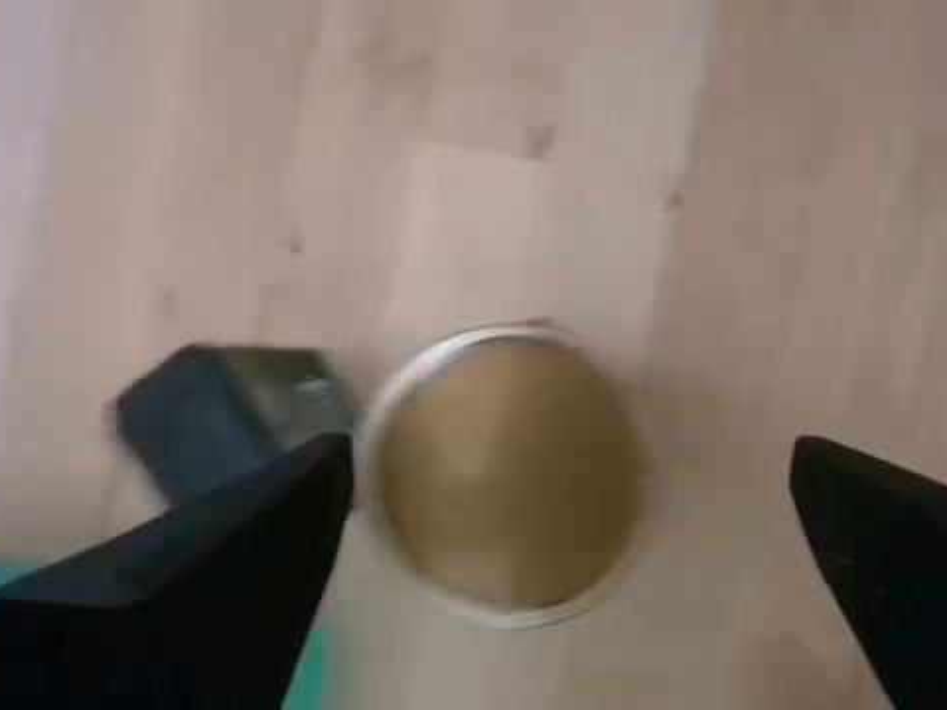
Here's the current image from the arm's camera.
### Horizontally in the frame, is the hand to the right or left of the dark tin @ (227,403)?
right

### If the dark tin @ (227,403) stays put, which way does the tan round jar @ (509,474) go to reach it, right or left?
left

